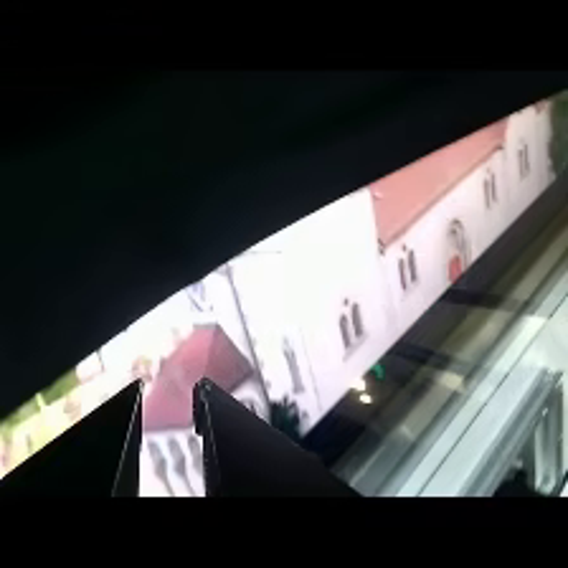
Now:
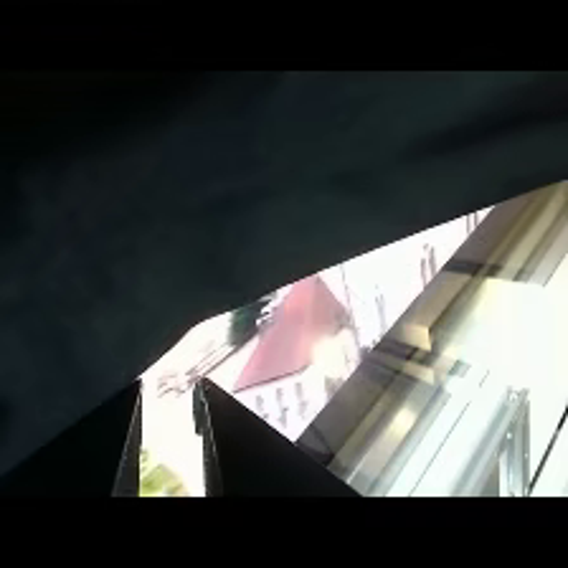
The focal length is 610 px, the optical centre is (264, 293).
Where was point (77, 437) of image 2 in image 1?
on the gripper
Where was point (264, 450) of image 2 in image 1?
on the gripper
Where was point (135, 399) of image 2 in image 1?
on the gripper
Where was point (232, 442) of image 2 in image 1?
on the gripper
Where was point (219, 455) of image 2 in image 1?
on the gripper
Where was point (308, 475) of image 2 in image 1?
on the gripper
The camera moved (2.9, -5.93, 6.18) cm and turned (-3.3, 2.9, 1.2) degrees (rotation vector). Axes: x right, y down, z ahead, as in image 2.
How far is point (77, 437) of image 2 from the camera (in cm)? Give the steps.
Same point in image 1: it moves with the camera, so can't triangulate
Depth by eye ≈ 12.1 cm
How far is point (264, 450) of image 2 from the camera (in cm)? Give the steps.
Same point in image 1: it moves with the camera, so can't triangulate
Depth by eye ≈ 11.6 cm
